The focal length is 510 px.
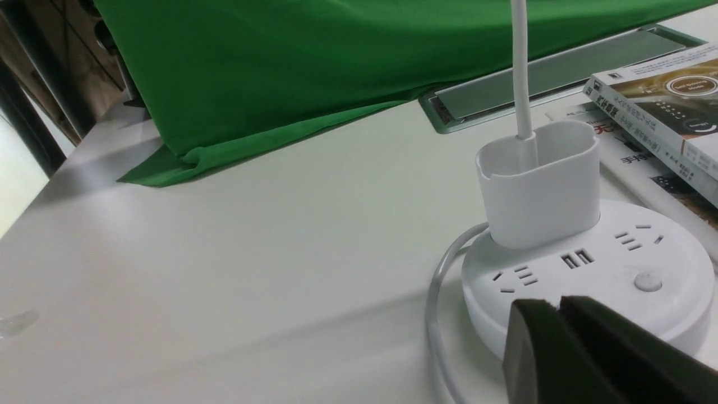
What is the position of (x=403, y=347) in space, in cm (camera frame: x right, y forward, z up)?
(2.6, 31.7, -8.7)

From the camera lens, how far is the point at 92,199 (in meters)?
0.653

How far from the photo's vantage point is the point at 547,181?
0.288 metres

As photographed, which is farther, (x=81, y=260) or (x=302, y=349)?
(x=81, y=260)

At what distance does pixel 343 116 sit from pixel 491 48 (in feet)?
0.626

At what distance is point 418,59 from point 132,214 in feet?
1.235

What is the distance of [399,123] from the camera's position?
572mm

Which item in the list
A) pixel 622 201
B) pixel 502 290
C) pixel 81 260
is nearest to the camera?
pixel 502 290

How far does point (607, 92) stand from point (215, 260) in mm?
369

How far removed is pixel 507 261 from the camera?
0.307m

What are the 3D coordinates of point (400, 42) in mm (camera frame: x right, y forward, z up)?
(46, 585, 191)

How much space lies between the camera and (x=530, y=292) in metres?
0.282

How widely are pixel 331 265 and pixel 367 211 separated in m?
0.069

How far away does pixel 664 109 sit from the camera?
1.228 feet

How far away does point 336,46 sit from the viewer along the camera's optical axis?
590mm

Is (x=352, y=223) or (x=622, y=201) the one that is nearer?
(x=622, y=201)

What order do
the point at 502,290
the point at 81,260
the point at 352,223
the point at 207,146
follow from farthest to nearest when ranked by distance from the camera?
the point at 207,146 > the point at 81,260 > the point at 352,223 > the point at 502,290

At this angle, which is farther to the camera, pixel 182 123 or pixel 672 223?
pixel 182 123

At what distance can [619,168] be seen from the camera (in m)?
0.384

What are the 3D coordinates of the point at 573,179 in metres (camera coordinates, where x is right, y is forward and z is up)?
(0.121, 0.290, 0.017)

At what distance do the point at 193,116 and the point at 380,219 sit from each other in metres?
0.319

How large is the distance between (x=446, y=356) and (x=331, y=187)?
0.241 meters

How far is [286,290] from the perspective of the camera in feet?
1.293
